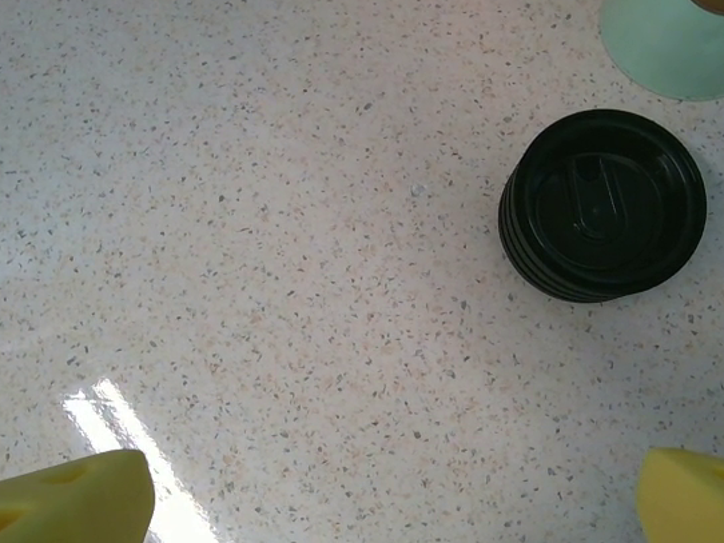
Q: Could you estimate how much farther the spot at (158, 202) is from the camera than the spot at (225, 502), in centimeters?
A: Approximately 4.7 cm.
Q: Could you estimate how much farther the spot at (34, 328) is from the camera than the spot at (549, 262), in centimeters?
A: Approximately 6.9 cm.
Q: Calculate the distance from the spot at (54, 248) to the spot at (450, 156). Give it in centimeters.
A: Approximately 24.2 cm.
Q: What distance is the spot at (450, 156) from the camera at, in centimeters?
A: Approximately 31.0 cm.
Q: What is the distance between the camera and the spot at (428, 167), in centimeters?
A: Approximately 31.0 cm.
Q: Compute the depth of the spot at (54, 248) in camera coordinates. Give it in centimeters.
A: Approximately 31.6 cm.
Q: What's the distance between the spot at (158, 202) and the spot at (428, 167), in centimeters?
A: Approximately 16.2 cm.
